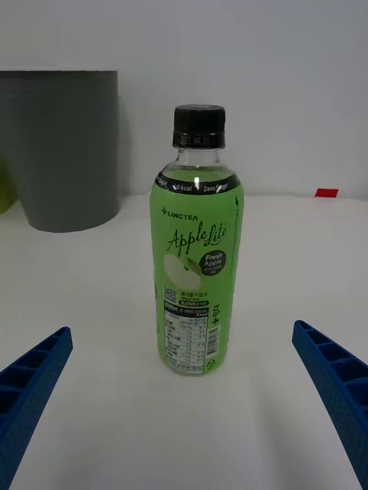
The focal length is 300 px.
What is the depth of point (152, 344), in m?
0.280
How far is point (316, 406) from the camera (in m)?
0.227
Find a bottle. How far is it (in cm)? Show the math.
Pixel: (195, 253)
Edges: (152, 240), (240, 240)
Size in pixels = 240 - 152 = 88 px
Real size ~ 5.8 cm
Distance from the camera = focal length * real size / size in pixels = 300 * 5.8 / 88 = 19.8 cm
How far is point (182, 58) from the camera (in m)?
0.498
